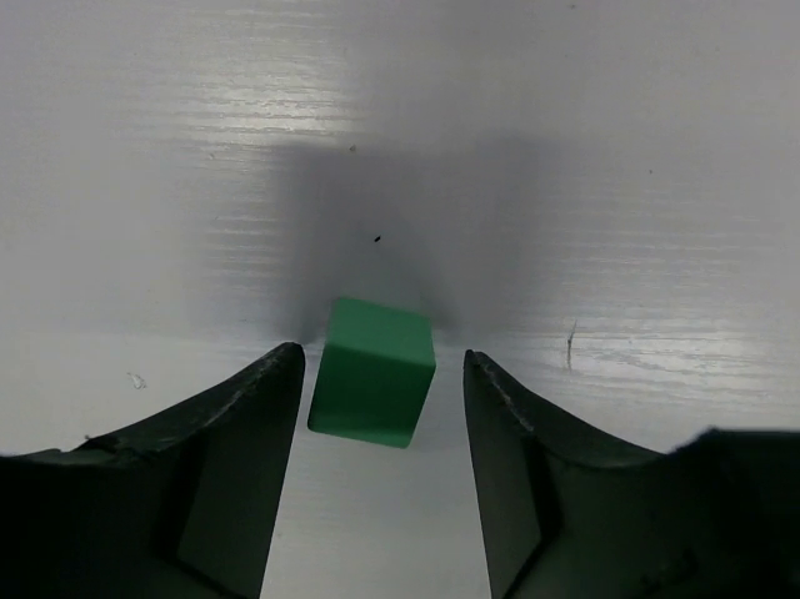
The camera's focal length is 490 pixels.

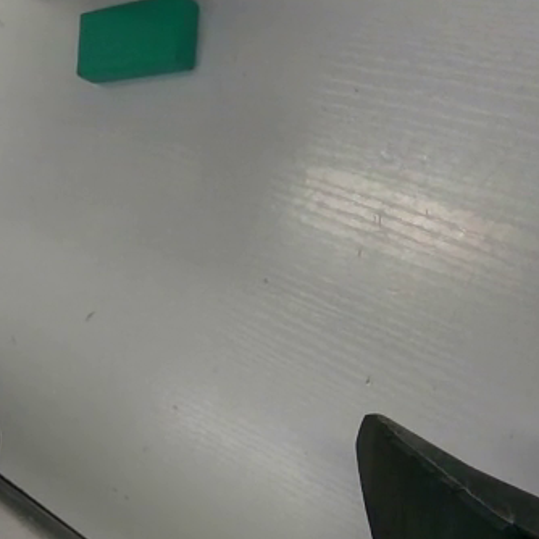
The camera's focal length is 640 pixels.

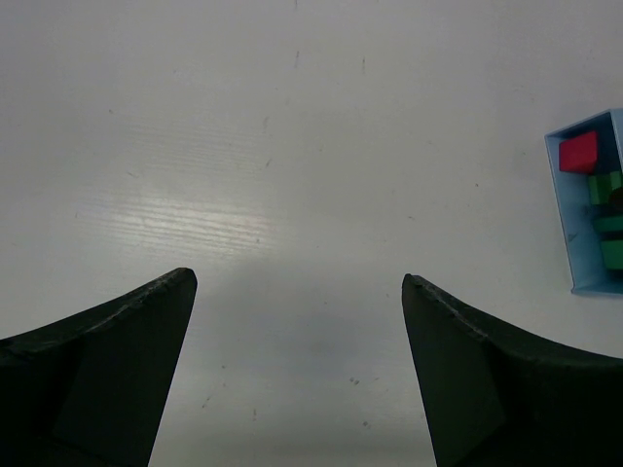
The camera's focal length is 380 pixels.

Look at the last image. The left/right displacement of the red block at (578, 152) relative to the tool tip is 10.4 in to the right.
